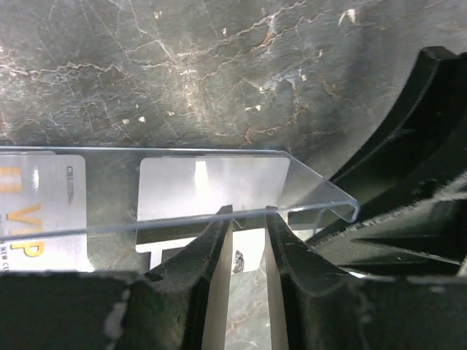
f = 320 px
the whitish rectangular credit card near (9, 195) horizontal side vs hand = left
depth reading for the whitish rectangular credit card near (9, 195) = 131 millimeters
